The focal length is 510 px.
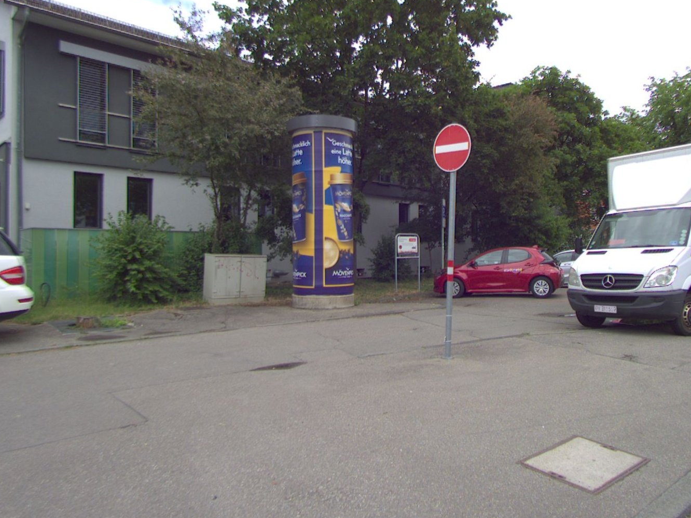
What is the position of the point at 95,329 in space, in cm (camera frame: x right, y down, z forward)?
(-429, 116, 919)

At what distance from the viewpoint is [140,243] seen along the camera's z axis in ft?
39.2

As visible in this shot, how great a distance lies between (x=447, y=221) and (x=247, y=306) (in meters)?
12.0

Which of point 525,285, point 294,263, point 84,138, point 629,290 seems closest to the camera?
point 629,290

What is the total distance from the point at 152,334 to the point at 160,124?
17.8 feet

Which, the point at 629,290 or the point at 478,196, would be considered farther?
the point at 478,196

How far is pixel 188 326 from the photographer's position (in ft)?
31.6

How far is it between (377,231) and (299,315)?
1394cm

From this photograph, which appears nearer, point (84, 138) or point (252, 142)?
point (252, 142)

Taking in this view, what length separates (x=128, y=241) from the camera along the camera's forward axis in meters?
12.0

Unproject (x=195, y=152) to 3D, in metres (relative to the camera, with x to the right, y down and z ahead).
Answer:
(-3.27, -2.25, 11.48)

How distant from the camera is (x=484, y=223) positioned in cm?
2250

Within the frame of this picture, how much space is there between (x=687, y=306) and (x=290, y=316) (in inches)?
275

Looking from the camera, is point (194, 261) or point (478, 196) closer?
point (194, 261)

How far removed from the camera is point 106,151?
16.0 meters

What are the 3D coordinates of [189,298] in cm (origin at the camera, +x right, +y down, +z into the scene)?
(-383, 93, 1303)

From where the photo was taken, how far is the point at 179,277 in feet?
42.4

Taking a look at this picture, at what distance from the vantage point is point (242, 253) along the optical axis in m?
13.0

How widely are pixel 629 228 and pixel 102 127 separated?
1469 centimetres

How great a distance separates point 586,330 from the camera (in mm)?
8314

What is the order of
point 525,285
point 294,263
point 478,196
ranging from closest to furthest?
1. point 294,263
2. point 525,285
3. point 478,196

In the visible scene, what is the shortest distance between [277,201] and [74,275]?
18.0 ft

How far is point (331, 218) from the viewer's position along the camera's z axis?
37.4ft
